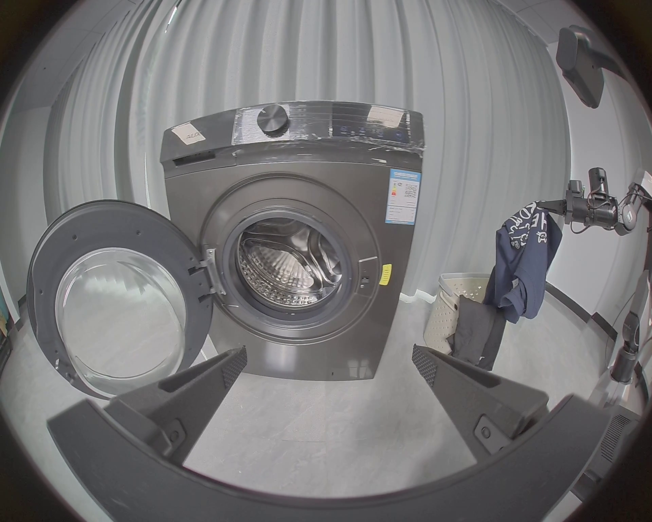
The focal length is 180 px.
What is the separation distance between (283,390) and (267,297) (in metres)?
0.367

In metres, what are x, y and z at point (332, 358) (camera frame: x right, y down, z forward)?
(0.022, 0.316, 0.529)

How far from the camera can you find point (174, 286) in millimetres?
313

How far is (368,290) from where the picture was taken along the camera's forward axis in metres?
0.425

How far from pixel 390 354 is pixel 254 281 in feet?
2.160

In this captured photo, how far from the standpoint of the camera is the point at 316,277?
752 mm

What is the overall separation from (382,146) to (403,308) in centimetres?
97.9

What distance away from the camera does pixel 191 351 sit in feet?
1.186

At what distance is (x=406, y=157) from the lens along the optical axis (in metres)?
0.296

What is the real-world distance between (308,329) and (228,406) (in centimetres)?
44.4

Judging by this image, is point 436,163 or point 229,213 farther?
point 436,163

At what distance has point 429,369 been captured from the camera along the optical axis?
0.079 m

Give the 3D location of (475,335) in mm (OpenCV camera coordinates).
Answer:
(511, 256, 461)

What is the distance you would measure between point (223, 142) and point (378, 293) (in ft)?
1.580

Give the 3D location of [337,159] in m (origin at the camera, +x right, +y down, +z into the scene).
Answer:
(0.022, -0.191, 0.303)

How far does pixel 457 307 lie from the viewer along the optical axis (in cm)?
55.5

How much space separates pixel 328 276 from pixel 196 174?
0.586 metres

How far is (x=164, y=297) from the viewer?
261mm

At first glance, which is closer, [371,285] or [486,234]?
[371,285]

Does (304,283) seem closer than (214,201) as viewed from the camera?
No

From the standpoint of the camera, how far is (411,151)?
0.929 ft

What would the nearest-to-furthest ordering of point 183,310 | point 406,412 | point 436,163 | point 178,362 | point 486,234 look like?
point 178,362, point 183,310, point 406,412, point 436,163, point 486,234

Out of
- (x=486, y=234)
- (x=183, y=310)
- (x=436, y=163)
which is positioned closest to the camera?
(x=183, y=310)
